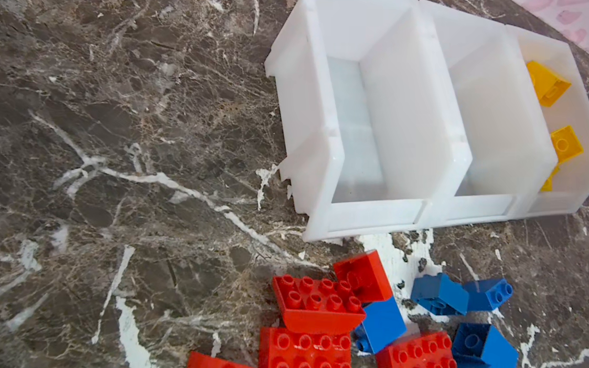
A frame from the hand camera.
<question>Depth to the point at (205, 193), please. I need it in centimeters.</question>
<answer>25.8</answer>
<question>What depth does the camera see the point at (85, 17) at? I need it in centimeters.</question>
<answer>25.6</answer>
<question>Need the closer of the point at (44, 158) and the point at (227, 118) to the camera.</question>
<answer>point at (44, 158)</answer>
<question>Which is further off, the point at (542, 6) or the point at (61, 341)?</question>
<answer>point at (542, 6)</answer>
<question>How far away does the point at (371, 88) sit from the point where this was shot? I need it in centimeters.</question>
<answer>35.4</answer>
